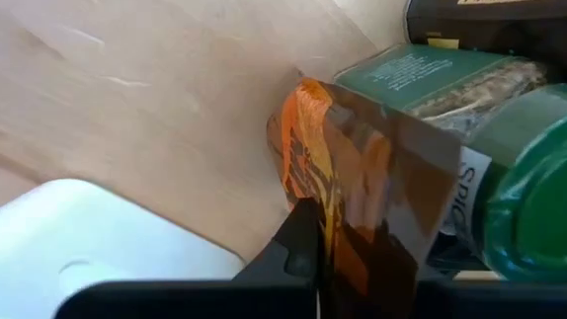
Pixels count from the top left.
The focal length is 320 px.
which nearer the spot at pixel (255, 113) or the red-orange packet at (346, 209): The red-orange packet at (346, 209).
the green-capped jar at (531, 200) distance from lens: 61 mm.
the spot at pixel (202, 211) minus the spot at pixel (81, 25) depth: 41 mm.
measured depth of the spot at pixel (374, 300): 63 mm.
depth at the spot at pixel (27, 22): 133 mm.
